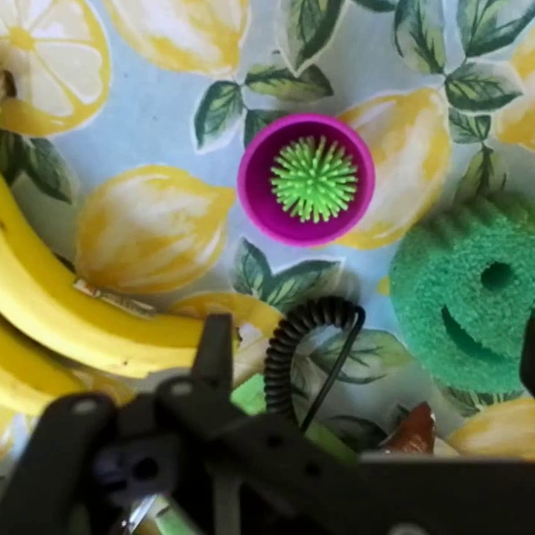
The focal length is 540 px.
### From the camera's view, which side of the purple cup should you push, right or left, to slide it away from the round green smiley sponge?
right

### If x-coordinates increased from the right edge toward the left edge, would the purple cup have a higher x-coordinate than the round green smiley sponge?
yes

